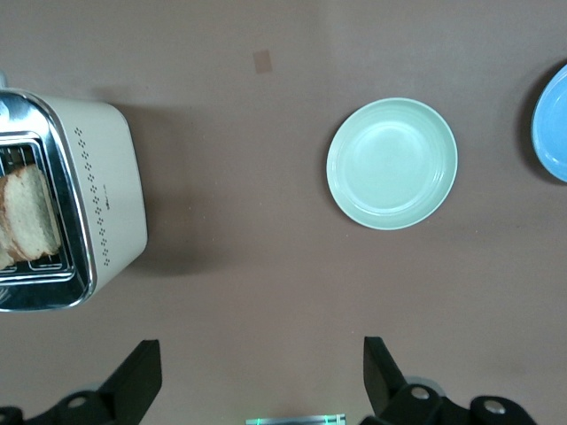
(1) What planar move lines the claw up with the bread slice at x=30, y=238, no forward motion, in inches? Just the number. Positive means left and up.
Solution: [10.2, 0.8]
(2) How much approach distance remains between the fingertips and the bread slice at x=30, y=238, in inches? Just the number.
Solution: 7.7
